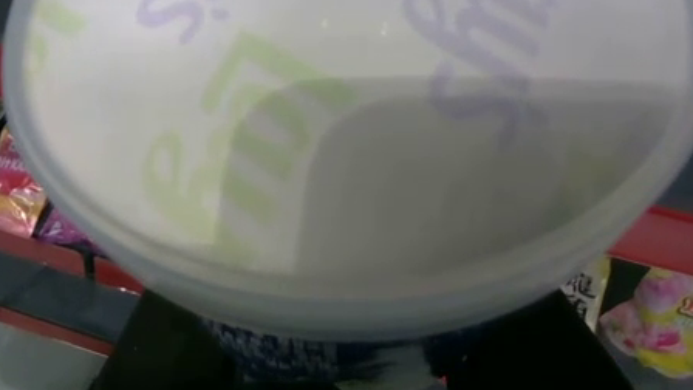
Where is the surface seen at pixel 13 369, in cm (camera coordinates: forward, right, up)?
(95.6, -65.3, -34.3)

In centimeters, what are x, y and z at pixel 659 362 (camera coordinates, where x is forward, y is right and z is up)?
(69.9, 39.0, -20.9)

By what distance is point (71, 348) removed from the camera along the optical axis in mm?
982

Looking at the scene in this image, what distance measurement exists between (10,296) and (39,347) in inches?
4.86

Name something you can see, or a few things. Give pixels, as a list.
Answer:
- translucent lid [358, 87]

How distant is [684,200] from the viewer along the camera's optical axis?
319 mm

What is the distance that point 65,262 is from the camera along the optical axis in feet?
2.26

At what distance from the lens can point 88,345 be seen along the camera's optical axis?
997 millimetres

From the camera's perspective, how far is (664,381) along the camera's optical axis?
696 mm

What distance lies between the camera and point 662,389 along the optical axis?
27.25 inches

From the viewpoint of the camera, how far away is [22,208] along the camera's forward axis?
0.68m

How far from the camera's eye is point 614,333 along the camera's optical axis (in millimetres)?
708
